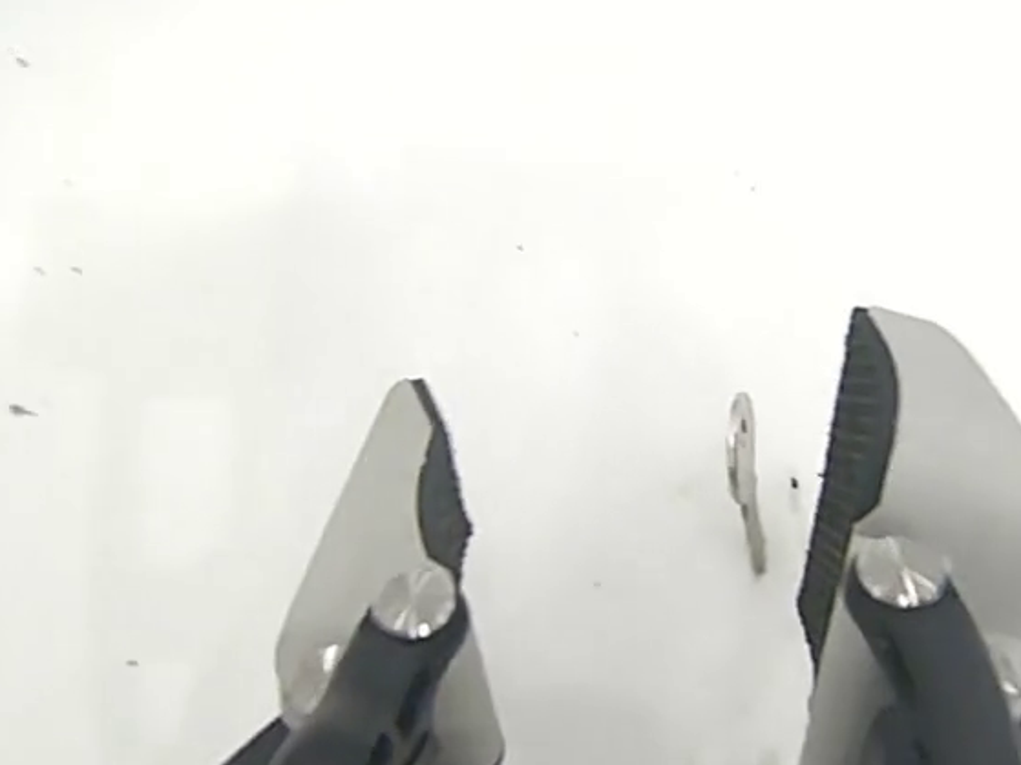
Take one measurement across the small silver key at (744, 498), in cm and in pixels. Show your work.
Real size ~ 3.1 cm
Opposite edges: (736, 395), (751, 568)
Apparent size = sqrt((751 - 736)**2 + (568 - 395)**2) = 174 px
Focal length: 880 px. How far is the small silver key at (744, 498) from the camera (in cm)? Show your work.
Depth = focal length * real size / apparent size = 880 * 3.1 / 174 = 15.7 cm
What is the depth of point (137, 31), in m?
0.191
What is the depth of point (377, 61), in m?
0.188
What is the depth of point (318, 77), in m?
0.187
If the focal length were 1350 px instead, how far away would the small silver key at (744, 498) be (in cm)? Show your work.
Depth = focal length * real size / apparent size = 1350 * 3.1 / 174 = 24.1 cm
